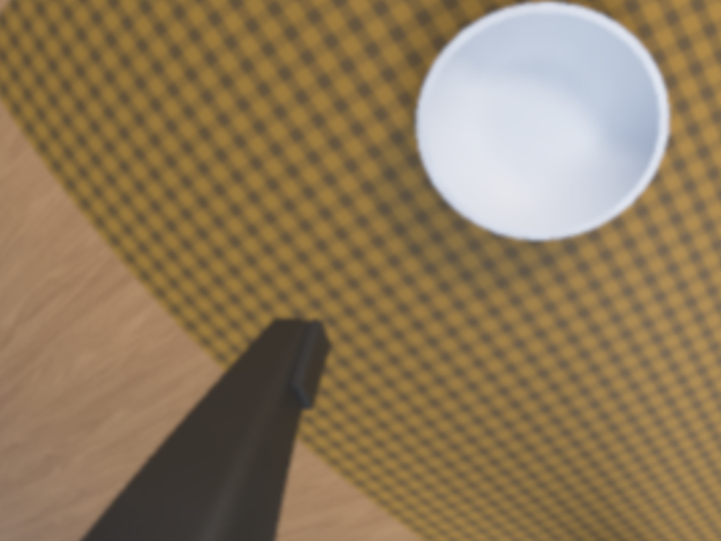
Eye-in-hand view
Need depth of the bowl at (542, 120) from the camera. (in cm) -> 22.0
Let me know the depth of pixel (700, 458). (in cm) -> 31.3
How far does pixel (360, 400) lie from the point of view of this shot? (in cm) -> 32.2
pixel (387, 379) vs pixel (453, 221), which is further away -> pixel (387, 379)
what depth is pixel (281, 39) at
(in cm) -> 22.6
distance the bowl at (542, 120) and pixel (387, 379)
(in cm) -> 15.1
